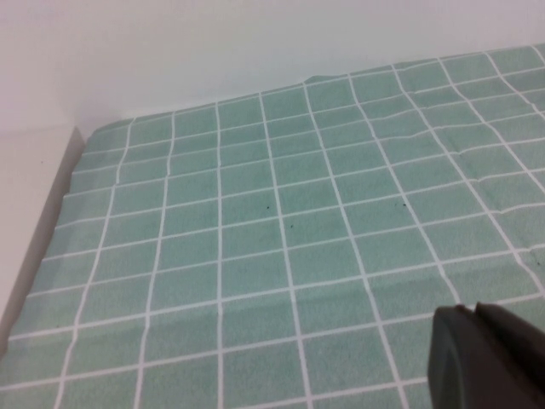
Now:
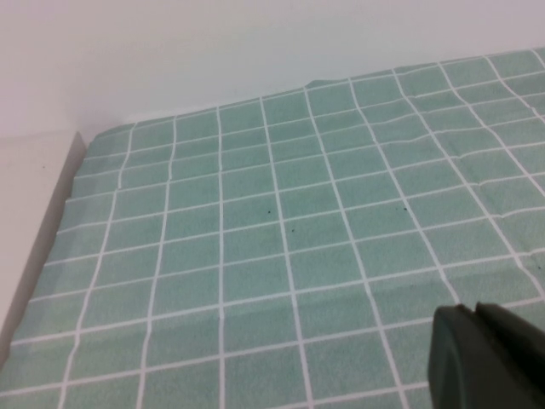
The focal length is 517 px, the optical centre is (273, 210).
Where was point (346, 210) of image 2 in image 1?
[345, 206]
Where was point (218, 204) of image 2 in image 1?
[217, 199]
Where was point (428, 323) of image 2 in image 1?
[428, 319]
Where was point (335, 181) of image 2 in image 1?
[335, 177]
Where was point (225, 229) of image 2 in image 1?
[223, 225]
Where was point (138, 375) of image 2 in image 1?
[136, 370]
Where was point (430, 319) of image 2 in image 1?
[429, 315]
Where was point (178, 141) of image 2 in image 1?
[176, 136]
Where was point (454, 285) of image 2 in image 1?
[453, 281]
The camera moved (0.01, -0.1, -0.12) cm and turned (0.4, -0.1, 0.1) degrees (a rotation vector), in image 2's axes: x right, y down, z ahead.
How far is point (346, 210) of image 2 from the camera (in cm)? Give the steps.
Same point in image 1: (345, 206)
Lens distortion: small
Without the rotation = (345, 206) rotated by (-0.4, 0.1, -0.1) degrees = (346, 209)
Disparity in y = 209 - 210 = -1 px, too small to triangulate
Depth: about 41.1 cm
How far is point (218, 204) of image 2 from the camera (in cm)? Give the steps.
Same point in image 1: (217, 199)
Lens distortion: small
Without the rotation = (217, 199) rotated by (-0.4, 0.1, -0.1) degrees = (218, 203)
Disparity in y = 203 - 204 = -1 px, too small to triangulate
Depth: about 45.2 cm
